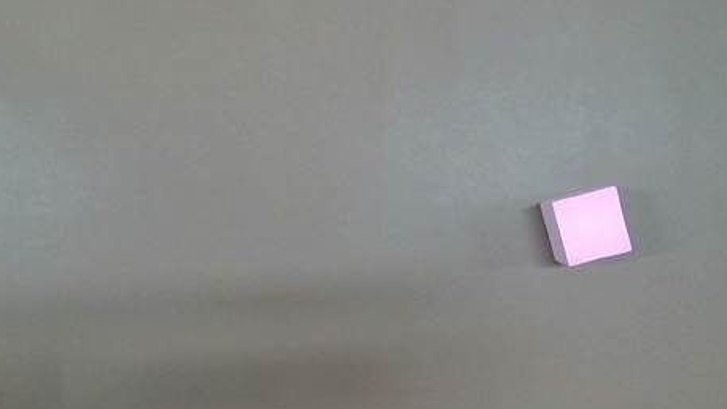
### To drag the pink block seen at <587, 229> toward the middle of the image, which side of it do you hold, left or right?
left

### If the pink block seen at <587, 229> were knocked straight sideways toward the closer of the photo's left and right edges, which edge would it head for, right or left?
right

